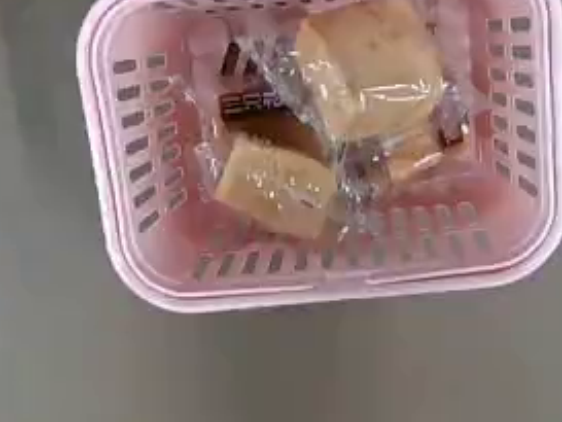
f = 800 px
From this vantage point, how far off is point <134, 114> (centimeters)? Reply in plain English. Point <134, 114> lies at roughly 51.3 cm from the camera.
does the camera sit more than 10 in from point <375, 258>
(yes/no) yes
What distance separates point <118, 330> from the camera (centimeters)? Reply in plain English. From where the picture was taken, point <118, 330> is about 66.3 cm away.
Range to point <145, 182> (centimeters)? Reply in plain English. Point <145, 182> is at a depth of 52.2 cm.
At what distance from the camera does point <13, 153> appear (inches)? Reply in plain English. Point <13, 153> is at a depth of 25.1 in.
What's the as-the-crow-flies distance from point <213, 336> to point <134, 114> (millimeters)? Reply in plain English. The 3D distance between point <213, 336> and point <134, 114> comes to 221 mm.
